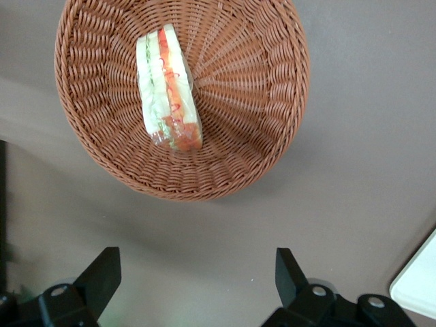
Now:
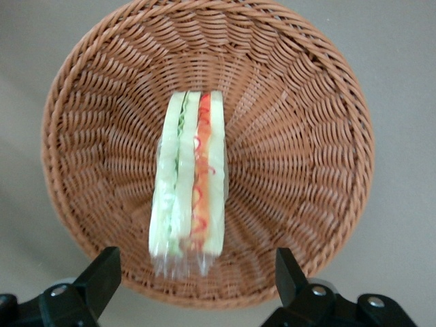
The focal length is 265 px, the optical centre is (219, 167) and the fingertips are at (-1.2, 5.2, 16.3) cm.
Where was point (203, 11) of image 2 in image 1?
out of view
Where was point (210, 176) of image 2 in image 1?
[176, 78]
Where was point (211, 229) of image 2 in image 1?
[184, 108]
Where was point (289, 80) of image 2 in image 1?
out of view
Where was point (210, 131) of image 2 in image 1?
[168, 50]
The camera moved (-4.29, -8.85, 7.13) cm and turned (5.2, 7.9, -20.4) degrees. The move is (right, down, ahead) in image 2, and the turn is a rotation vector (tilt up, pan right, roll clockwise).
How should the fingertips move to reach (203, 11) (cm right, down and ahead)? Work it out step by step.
In image 1: out of view, so can't triangulate
Estimated depth ~ 21.0 cm
Right of the camera = (x - centre x) * depth / focal length = (203 - 219) * 21.0 / 265 = -1.3 cm
Down from the camera = (y - centre y) * depth / focal length = (11 - 167) * 21.0 / 265 = -12.4 cm
From the fingertips = (right, down, depth) - fingertips = (-1.3, -12.4, 21.0) - (-1.2, 5.2, 16.3) = (-0.1, -17.6, 4.7) cm
Between the fingers? no
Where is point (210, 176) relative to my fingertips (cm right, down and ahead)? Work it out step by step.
In image 1: (176, 78)
Lens distortion: small
Corrected for the turn = (176, 78) rotated by (-5.2, -7.9, 20.4) degrees = (170, 86)
Disparity in y = 86 - 176 = -90 px
Pixels from centre = 86 - 167 = -81 px
Depth = (focal length * move down - pixels from centre * move ahead) / disparity = (265 * (-8.85) - (-81) * 7.13) / (-90) = (-2345.25 - (-577.53)) / (-90) = -1767.72 / (-90) = 19.6 cm
Right of the camera = (x - centre x) * depth / focal length = (210 - 219) * 19.6 / 265 = -0.7 cm
Down from the camera = (y - centre y) * depth / focal length = (176 - 167) * 19.6 / 265 = 0.7 cm
From the fingertips = (right, down, depth) - fingertips = (-0.7, 0.7, 19.6) - (-1.2, 5.2, 16.3) = (0.5, -4.5, 3.3) cm
Between the fingers? no
